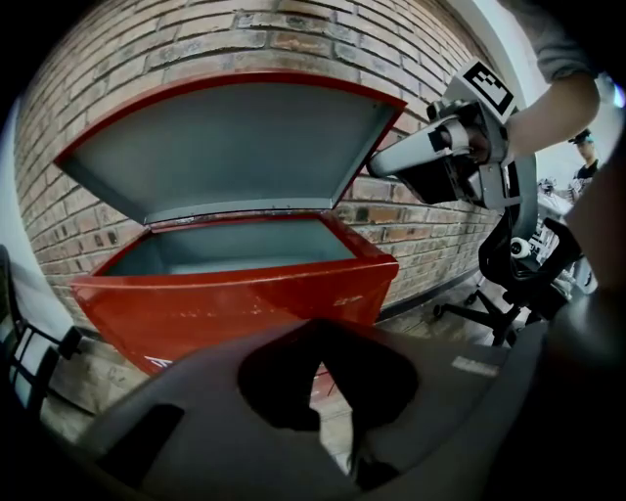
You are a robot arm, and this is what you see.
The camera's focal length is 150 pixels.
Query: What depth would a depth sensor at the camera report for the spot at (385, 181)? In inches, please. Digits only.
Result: 12.5
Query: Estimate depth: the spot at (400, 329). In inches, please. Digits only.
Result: 23.2
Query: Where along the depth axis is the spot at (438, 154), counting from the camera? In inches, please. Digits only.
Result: 3.7
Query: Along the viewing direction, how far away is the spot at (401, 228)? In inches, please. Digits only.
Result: 15.9
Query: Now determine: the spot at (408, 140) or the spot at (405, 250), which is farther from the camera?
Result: spot at (405, 250)
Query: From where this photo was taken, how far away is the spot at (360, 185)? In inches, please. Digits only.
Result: 12.0
